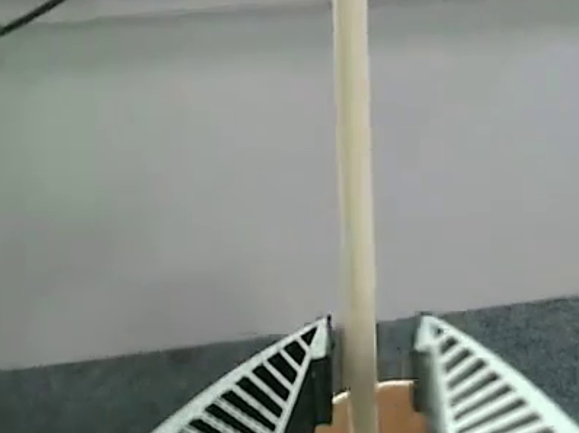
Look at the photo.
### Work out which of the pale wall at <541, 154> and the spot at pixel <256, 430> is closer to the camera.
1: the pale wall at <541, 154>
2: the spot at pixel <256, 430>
2

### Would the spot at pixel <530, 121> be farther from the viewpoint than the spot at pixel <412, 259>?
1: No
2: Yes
1

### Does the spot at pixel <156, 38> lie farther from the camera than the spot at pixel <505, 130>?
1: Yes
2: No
2

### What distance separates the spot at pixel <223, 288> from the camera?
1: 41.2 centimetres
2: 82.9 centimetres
1

